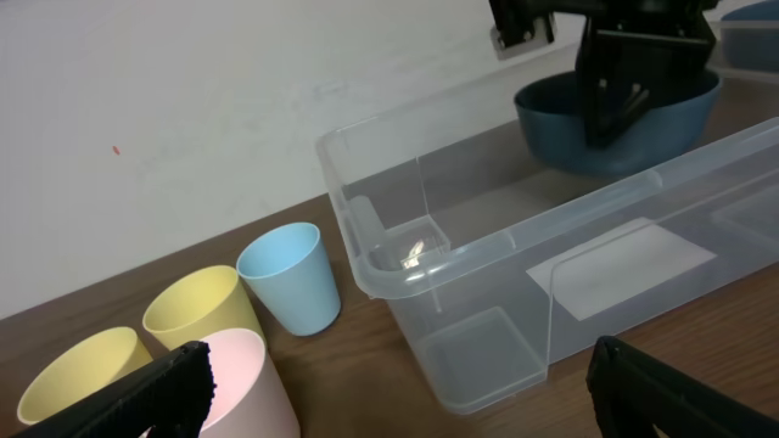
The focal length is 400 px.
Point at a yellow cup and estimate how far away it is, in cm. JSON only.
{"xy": [212, 312], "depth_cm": 29.3}
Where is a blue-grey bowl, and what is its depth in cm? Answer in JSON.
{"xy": [661, 135], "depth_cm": 29.2}
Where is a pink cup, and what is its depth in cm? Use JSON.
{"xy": [252, 413], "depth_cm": 21.9}
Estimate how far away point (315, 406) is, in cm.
29.7
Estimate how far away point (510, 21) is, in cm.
26.8
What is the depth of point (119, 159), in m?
0.53
